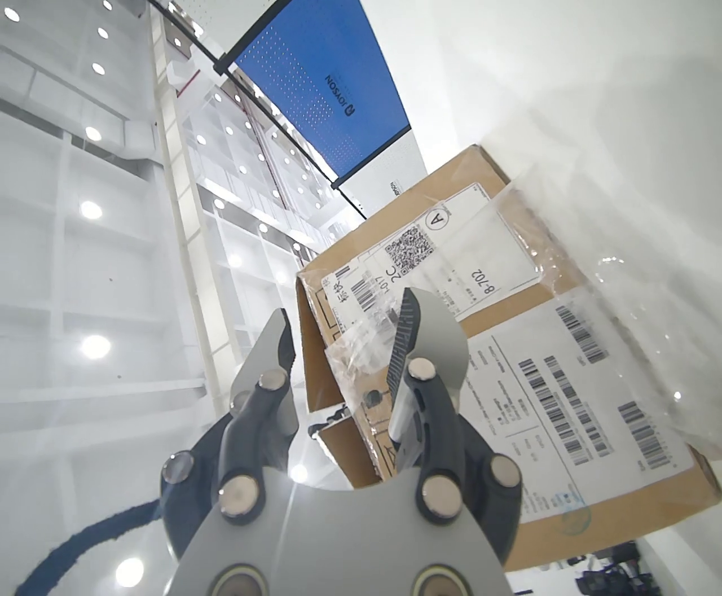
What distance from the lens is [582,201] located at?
11.2 cm

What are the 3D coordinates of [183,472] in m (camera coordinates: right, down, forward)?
(-0.043, 0.045, 0.066)

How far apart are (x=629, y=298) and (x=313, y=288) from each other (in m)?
0.19

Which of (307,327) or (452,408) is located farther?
(307,327)

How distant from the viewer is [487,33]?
102 millimetres

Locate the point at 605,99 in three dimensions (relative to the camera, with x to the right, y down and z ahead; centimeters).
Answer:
(7.5, -5.8, 7.2)

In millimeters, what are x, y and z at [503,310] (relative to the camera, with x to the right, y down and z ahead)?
(89, 10, 161)

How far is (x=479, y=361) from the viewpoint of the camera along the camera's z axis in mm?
164

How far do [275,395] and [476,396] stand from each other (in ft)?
0.43

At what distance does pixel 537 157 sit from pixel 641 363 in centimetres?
11.6

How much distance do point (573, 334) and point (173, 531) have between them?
185 mm

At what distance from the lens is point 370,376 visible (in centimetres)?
19.6

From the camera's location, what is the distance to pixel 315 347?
8.99 inches

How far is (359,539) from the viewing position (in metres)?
0.05

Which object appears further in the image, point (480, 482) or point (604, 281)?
point (604, 281)

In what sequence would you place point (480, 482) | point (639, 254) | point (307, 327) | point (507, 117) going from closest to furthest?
point (480, 482) < point (639, 254) < point (507, 117) < point (307, 327)

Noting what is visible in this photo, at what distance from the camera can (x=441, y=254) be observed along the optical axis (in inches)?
7.09

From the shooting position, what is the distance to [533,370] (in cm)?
15.1

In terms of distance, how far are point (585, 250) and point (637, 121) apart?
8.0 centimetres

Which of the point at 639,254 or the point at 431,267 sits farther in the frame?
the point at 431,267

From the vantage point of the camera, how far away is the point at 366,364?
19.8cm

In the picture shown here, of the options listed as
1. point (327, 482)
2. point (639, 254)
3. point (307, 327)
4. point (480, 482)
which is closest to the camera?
point (480, 482)

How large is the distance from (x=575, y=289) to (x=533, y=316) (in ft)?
0.09
